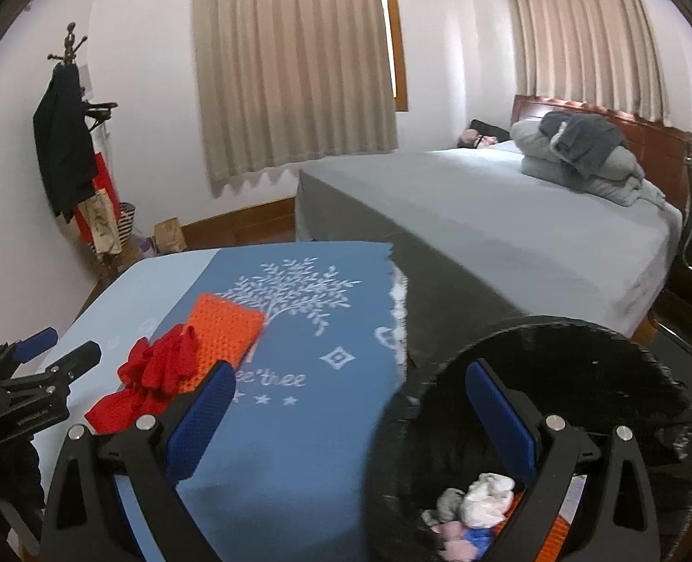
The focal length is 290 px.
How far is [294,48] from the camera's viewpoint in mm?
1555

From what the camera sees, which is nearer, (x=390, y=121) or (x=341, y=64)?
(x=341, y=64)

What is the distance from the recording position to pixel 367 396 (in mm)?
236

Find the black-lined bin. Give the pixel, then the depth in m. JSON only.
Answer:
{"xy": [584, 353], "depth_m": 0.227}

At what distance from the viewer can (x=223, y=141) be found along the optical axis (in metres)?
1.748

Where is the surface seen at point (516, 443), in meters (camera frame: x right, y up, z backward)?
(0.050, -0.048, -0.064)

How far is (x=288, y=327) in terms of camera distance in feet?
1.064

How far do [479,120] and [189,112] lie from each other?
269.4 centimetres

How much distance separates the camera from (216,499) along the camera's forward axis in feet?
0.503

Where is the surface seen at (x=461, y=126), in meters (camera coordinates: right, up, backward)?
(1.167, 1.588, -2.446)

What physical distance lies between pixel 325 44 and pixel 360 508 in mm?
2430

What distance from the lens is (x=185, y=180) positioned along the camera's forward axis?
5.937 ft

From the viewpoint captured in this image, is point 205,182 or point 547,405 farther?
point 205,182

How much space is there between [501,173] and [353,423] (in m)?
1.425

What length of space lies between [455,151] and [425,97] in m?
0.848

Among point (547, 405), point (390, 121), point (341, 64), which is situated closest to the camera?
point (547, 405)

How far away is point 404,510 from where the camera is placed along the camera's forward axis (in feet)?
0.429

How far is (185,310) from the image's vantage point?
14.67 inches
